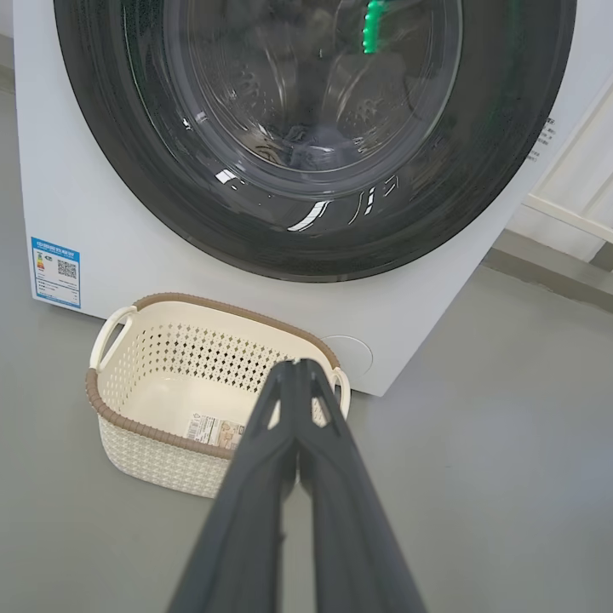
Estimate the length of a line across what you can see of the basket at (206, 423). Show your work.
True span ≈ 23.2 cm
Edge pixels: (186, 492), (241, 309)
Apparent span = √((241 − 186)² + (492 − 309)²) = 191 px
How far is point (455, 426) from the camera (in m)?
0.716
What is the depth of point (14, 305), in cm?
60.4
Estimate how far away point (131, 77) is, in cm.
40.0
